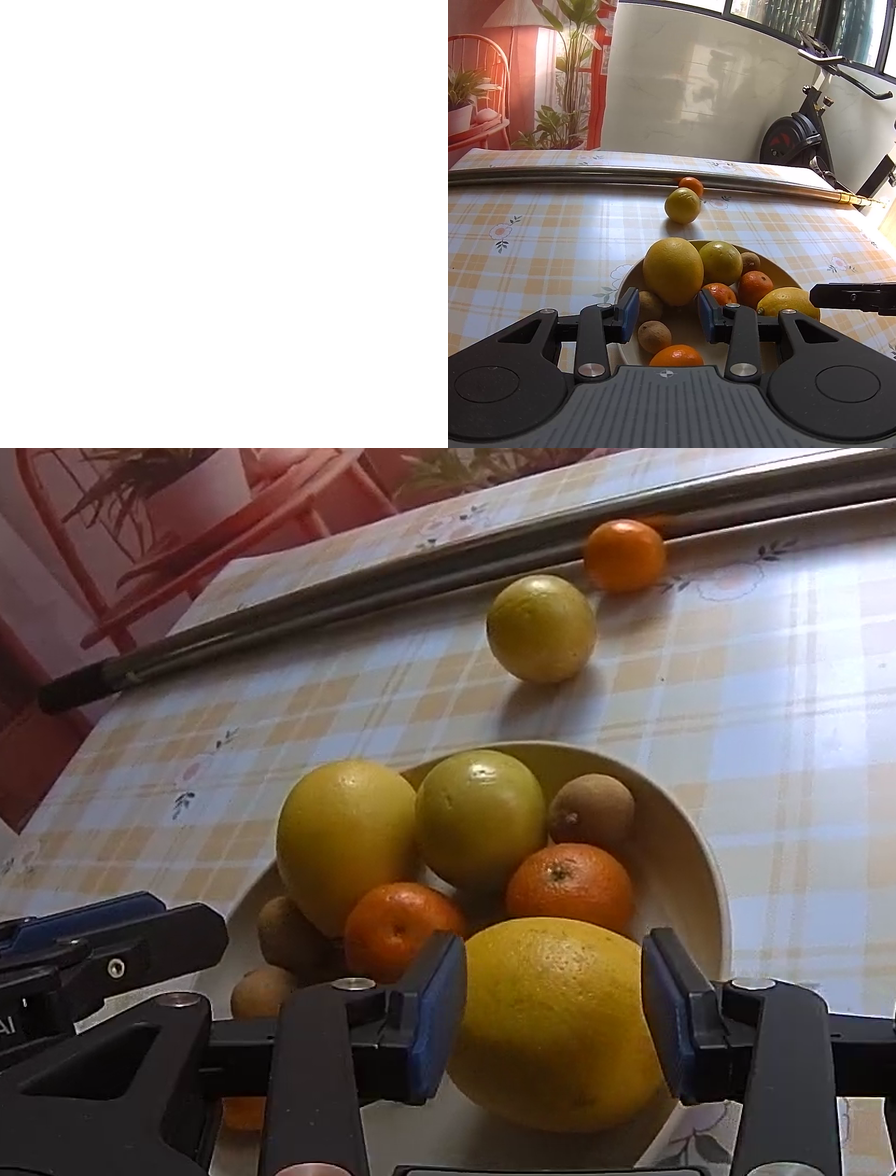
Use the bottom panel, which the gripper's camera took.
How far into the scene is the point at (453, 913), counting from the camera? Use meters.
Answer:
0.250
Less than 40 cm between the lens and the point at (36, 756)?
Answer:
nope
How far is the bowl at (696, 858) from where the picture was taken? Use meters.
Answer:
0.219
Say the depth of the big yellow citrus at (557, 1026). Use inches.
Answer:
6.9
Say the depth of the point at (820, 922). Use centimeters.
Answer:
21.1
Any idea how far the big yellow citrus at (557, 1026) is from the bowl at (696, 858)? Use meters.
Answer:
0.072
